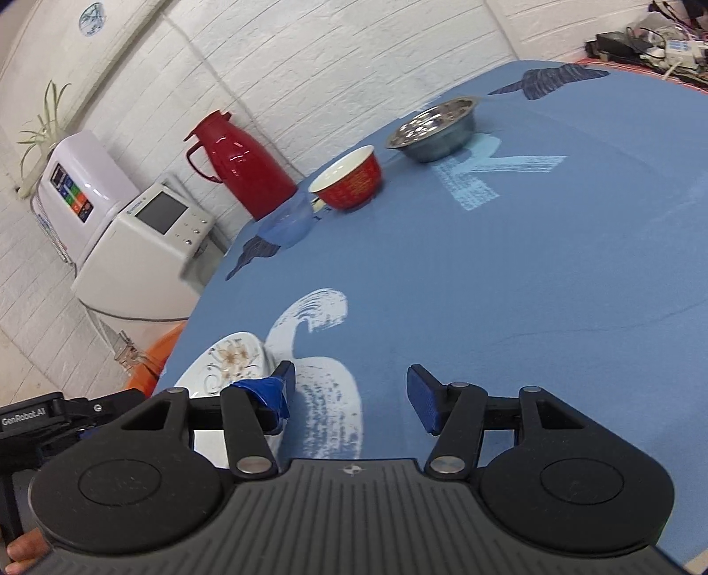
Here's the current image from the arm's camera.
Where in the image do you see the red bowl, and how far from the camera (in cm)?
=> <348, 182>, 39.9 centimetres
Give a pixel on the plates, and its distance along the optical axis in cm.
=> <230, 365>, 28.5 centimetres
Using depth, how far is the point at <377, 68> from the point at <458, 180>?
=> 53.9 centimetres
